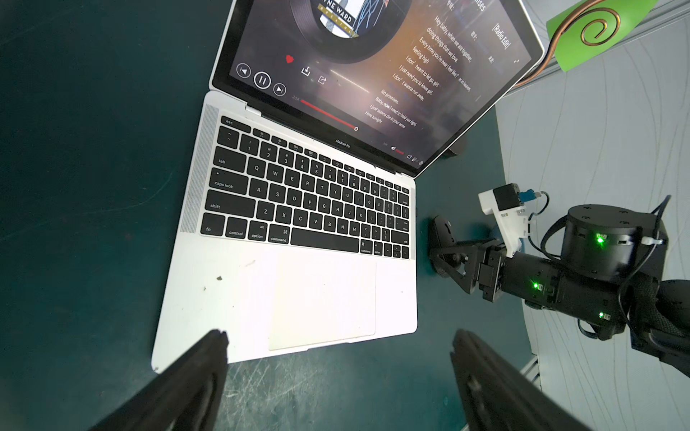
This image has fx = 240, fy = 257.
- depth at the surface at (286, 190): 24.7 centimeters.
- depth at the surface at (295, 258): 24.3 centimeters.
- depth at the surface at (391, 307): 32.0 centimeters.
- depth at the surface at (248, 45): 19.3 centimeters.
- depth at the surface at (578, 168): 61.9 centimeters.
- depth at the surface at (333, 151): 29.1 centimeters.
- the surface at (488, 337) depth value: 50.0 centimeters.
